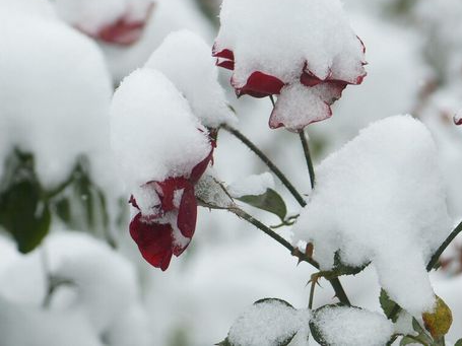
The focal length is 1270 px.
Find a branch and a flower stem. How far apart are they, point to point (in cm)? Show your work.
Branch: pixel (266, 162), depth: about 67.9 cm
Flower stem: pixel (273, 235), depth: about 66.2 cm
Offset across the image: about 3.8 cm
Depth offset = 67.9 - 66.2 = 1.7 cm
Straight-line distance = sqrt(offset across the image^2 + depth offset^2) = sqrt(3.8^2 + 1.7^2) = 4.2 cm
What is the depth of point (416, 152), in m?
0.686
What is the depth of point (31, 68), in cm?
85.3
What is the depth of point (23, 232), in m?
0.825
